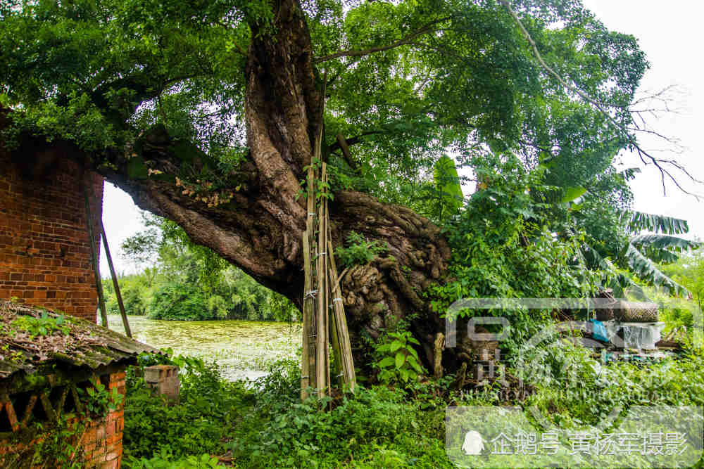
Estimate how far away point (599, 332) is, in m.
5.96
